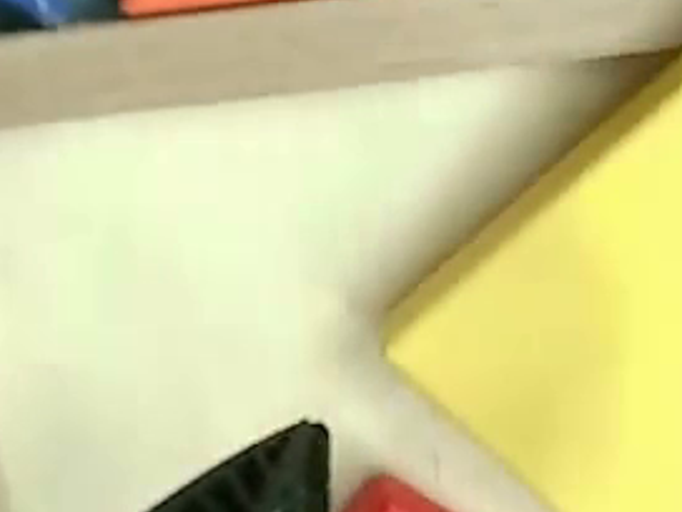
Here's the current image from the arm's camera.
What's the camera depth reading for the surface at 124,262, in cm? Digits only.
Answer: 13.9
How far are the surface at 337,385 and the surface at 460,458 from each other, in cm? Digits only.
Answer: 2.0
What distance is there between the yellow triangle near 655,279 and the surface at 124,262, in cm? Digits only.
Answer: 6.4
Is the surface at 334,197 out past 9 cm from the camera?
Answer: Yep
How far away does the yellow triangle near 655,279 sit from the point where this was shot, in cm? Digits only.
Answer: 13.1
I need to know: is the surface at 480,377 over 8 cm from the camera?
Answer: Yep
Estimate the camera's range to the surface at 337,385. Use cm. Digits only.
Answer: 14.5
